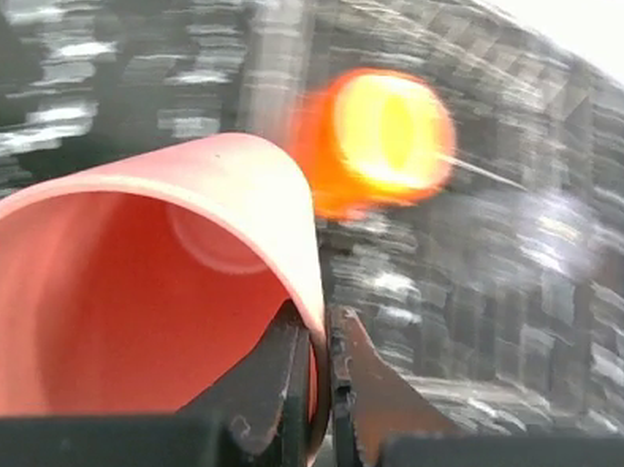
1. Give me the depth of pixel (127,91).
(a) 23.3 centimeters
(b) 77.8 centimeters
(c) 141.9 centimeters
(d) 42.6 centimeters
d
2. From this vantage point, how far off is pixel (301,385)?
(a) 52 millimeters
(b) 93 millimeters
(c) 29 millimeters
b
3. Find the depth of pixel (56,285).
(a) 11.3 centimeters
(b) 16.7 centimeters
b
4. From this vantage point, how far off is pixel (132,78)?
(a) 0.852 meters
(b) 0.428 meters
b
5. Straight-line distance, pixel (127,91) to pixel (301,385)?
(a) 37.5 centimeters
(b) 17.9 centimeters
a
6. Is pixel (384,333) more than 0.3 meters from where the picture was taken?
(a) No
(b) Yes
b
